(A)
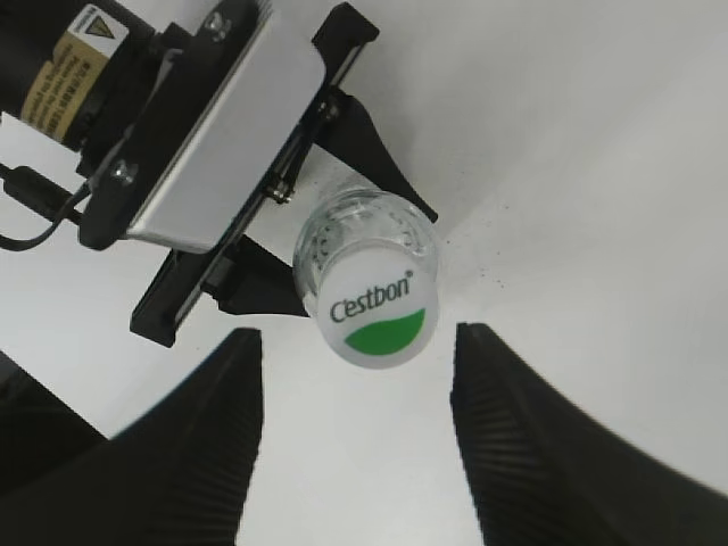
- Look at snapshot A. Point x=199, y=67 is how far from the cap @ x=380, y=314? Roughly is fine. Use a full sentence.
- Between the cap @ x=380, y=314 and point x=199, y=67, the distance is 8 centimeters.
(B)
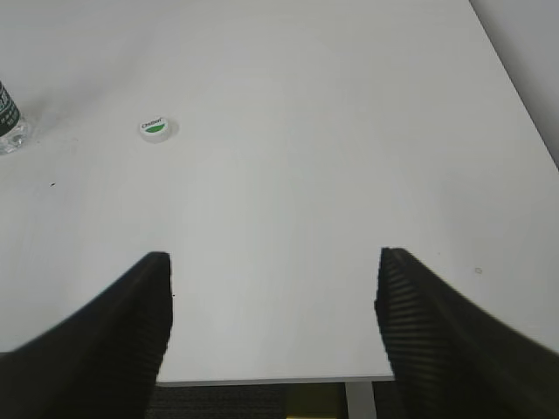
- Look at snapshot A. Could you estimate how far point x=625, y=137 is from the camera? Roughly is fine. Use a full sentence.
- As far as I can tell, point x=625, y=137 is 30 centimeters from the camera.
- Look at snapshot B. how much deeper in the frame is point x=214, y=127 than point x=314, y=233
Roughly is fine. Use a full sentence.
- Relative to the camera, point x=214, y=127 is deeper than point x=314, y=233 by 7 centimeters.
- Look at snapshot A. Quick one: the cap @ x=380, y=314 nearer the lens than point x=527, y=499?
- Nope
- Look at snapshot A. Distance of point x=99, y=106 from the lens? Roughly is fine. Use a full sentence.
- Looking through the camera, point x=99, y=106 is about 19 centimeters away.
